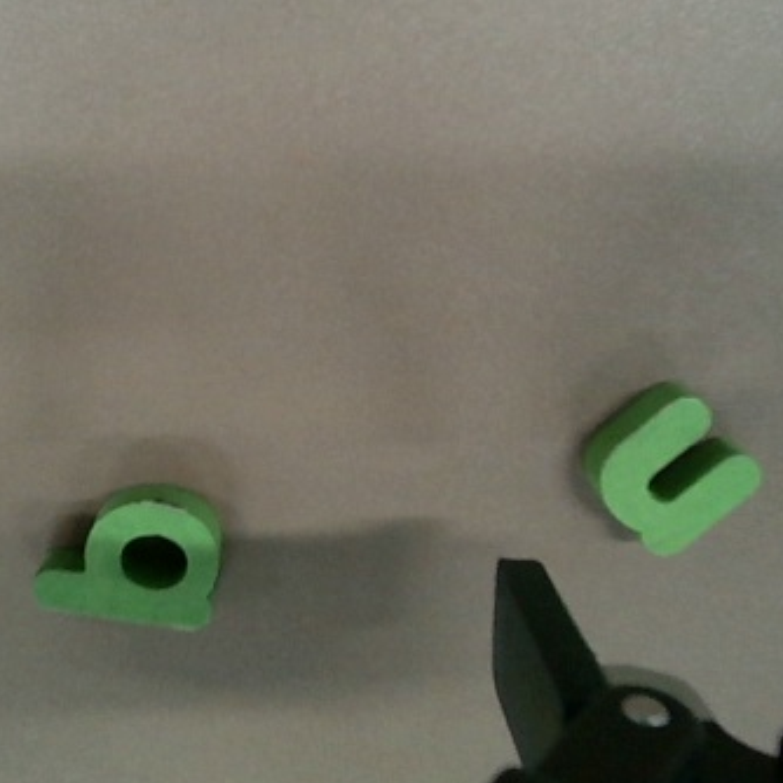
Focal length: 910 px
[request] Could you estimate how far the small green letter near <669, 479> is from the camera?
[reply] 16 cm
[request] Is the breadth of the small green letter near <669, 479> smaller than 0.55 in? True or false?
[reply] false
